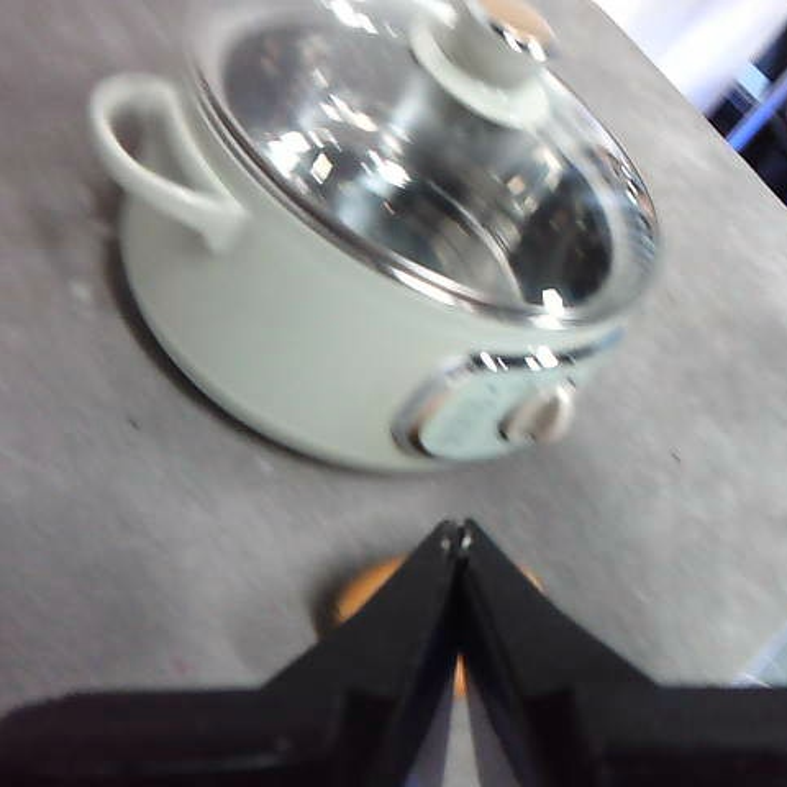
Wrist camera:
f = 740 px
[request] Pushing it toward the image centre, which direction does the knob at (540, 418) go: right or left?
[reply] left
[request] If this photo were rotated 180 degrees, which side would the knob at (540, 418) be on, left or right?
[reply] left
